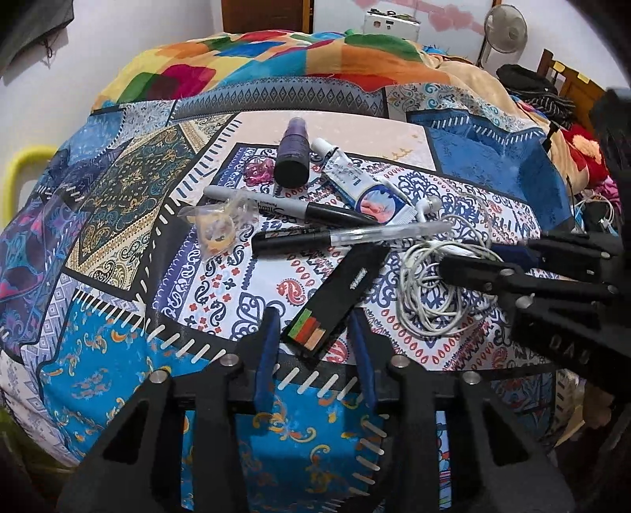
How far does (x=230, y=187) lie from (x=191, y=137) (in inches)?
4.73

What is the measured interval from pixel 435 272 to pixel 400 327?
44mm

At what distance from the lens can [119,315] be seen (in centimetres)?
11.9

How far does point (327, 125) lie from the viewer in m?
0.23

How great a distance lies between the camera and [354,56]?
0.28 m

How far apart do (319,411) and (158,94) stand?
1.906 ft

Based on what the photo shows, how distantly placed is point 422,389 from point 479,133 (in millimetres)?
379

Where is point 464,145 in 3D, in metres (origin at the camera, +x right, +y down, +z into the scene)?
(0.178, -0.131, 0.230)

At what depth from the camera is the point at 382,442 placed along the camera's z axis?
0.299 ft

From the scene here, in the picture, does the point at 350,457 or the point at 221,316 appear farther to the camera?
the point at 221,316

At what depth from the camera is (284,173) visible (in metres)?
0.16

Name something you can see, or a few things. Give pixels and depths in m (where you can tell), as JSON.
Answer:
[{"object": "clear pen", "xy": [347, 236]}, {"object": "black sticky-flag card", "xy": [335, 296], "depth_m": 0.126}, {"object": "black marker", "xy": [292, 209], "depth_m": 0.154}, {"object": "white tube", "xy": [359, 186], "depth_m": 0.164}, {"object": "dark purple bottle", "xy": [294, 158], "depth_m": 0.154}, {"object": "crumpled clear wrapper", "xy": [216, 224]}]

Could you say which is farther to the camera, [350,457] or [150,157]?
[150,157]

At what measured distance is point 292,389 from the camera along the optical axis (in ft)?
0.35

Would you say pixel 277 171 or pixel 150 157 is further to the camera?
pixel 150 157

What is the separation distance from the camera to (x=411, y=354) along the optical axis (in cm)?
11.5

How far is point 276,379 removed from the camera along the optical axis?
10.9 cm

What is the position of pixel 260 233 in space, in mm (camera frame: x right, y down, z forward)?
(-35, -13, 147)
